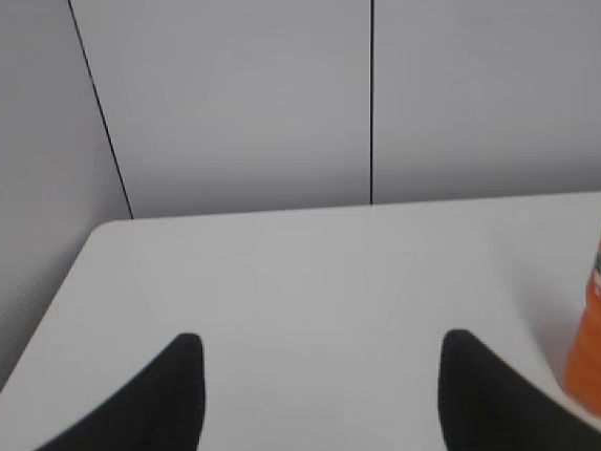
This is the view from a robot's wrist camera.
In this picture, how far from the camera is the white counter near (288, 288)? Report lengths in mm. 609
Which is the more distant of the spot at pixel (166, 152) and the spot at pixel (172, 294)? spot at pixel (166, 152)
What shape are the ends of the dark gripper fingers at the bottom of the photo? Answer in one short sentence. The ends of the gripper fingers are rounded.
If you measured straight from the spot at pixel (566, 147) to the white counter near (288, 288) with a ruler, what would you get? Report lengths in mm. 479
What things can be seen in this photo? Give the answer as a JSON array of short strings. ["white tabletop", "grey wall panels", "orange object", "two black gripper fingers"]
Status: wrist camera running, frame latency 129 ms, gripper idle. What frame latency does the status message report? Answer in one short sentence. The reported frame latency is 129 ms.
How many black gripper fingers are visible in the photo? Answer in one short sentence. There are two black gripper fingers visible.
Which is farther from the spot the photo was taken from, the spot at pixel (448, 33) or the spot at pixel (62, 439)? spot at pixel (448, 33)
